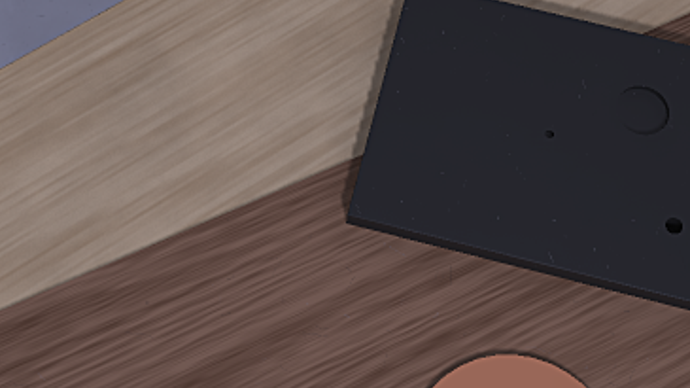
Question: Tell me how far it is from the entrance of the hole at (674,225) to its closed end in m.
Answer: around 0.012 meters

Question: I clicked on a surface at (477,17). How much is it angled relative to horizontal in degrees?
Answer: around 0 degrees

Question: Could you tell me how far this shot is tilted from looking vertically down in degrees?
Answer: around 19 degrees

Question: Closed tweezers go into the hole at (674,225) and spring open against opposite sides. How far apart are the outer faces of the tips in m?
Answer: around 0.009 meters

